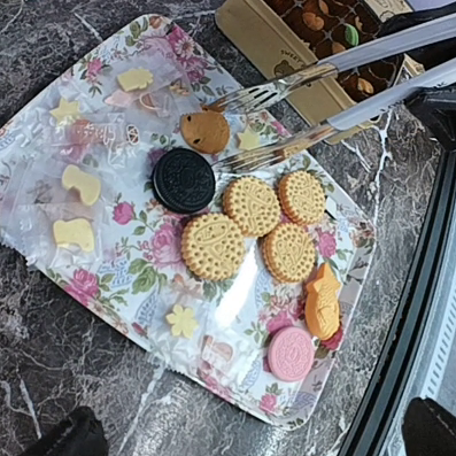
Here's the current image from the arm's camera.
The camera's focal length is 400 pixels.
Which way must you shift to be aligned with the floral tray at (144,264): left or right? Left
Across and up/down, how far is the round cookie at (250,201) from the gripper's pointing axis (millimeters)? 1 mm to the left, 21 mm down
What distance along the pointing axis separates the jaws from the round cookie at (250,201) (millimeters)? 214 mm
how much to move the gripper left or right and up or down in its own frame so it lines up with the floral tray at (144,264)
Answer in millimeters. 70 mm to the left, 41 mm down
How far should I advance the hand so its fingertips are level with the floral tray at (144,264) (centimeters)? 15.3 cm
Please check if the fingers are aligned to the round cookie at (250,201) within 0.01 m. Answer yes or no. No
